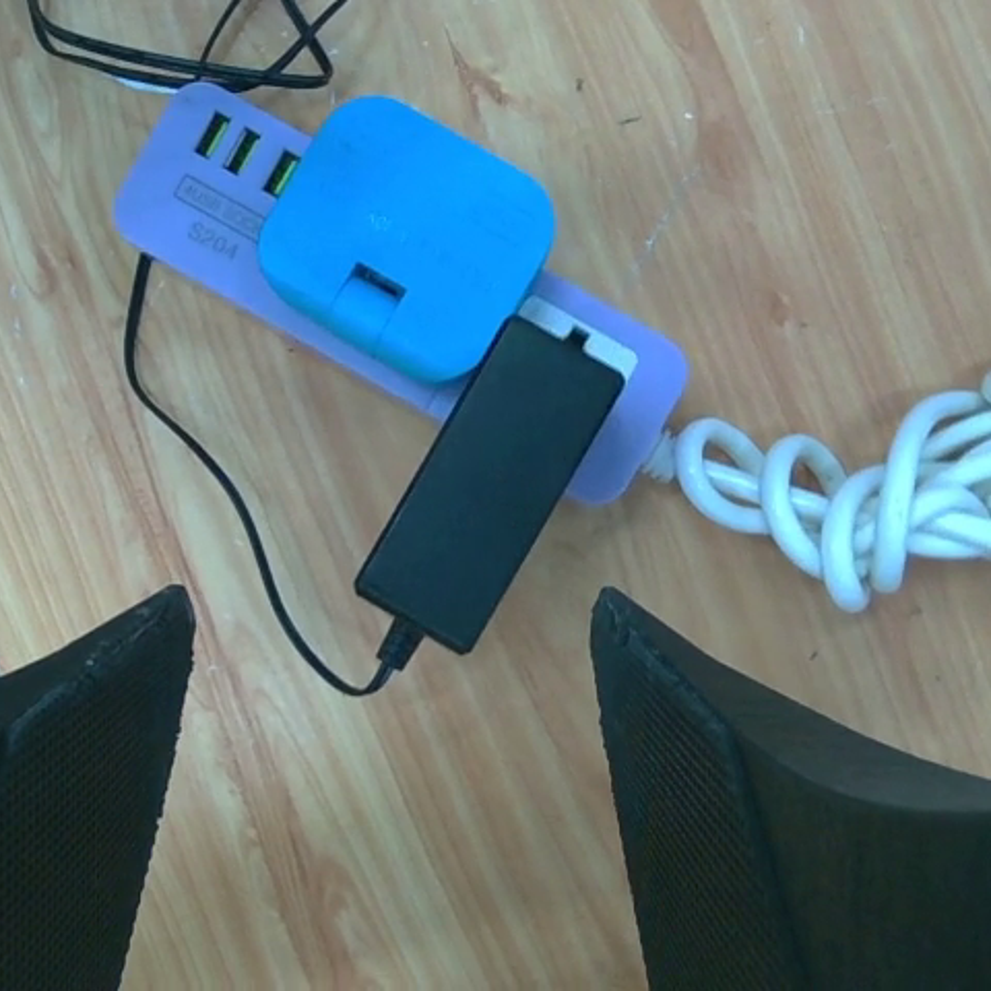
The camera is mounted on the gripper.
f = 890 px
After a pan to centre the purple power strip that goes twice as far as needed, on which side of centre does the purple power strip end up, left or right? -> right
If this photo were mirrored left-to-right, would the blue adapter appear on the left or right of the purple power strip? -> left
